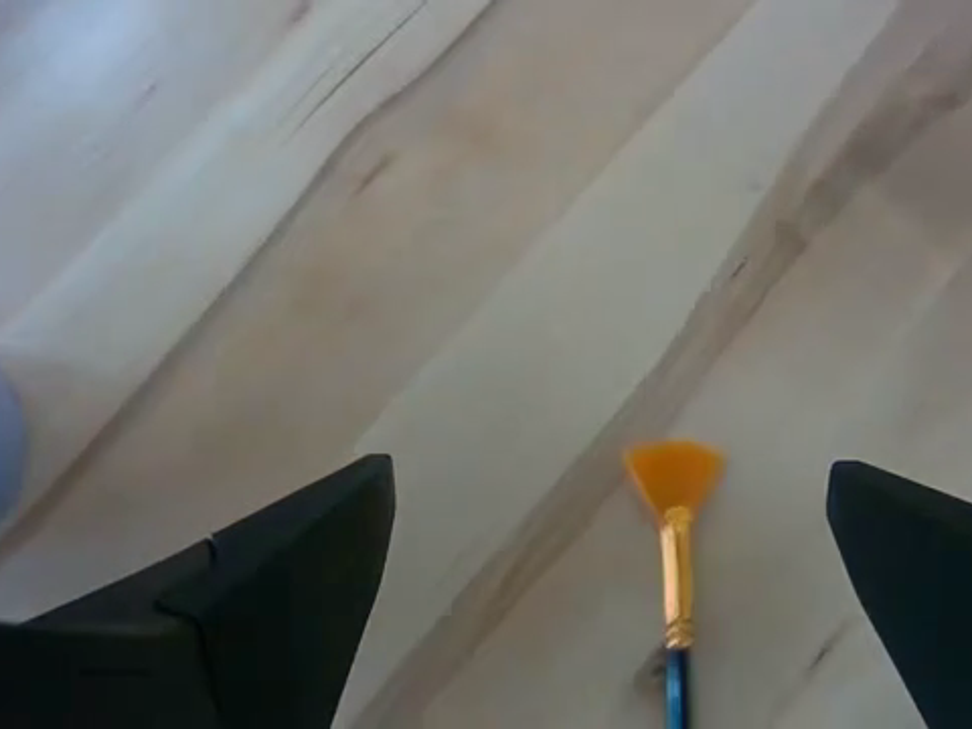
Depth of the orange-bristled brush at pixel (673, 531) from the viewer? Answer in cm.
16.0 centimetres

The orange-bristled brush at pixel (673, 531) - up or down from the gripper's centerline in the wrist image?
Down

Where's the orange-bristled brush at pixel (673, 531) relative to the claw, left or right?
Right

